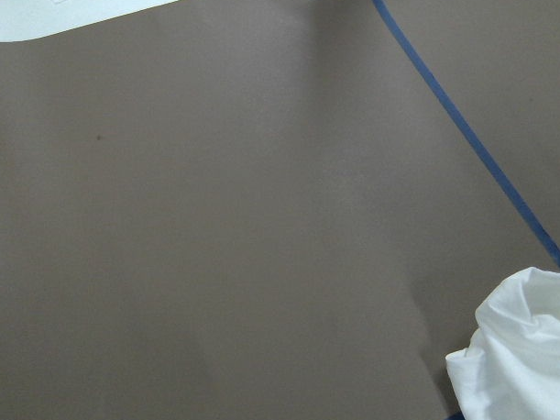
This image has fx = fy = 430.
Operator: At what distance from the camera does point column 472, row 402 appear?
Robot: around 26.4 cm
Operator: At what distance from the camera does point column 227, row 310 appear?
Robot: around 28.3 cm
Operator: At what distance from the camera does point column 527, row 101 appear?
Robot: around 37.1 cm
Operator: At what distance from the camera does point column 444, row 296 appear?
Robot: around 29.6 cm
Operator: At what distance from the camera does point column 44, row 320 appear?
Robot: around 27.4 cm
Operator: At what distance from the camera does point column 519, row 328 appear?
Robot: around 26.4 cm
